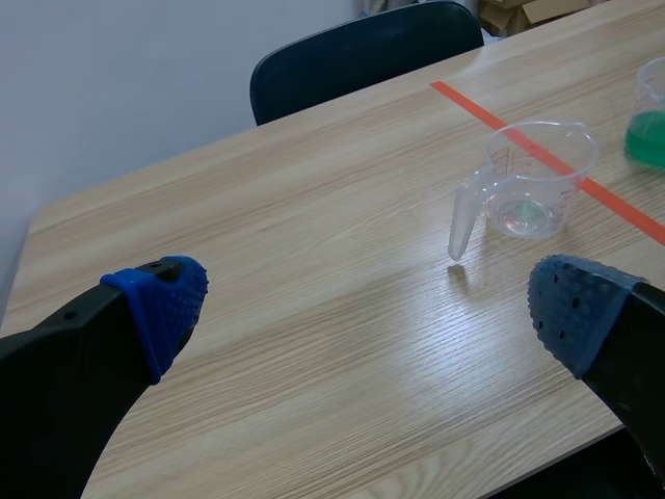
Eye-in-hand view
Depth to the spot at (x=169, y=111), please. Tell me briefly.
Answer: 851 mm, roughly.
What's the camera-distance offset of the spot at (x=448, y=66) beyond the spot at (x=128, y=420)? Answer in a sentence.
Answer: Depth difference is 339 mm.
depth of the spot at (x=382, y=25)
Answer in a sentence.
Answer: It's roughly 705 mm from the lens.
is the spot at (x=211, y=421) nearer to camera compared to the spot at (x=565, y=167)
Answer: yes
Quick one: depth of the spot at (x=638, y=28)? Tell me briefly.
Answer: 653 mm or so.
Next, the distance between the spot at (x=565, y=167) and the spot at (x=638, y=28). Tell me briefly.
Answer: Roughly 466 mm in a straight line.
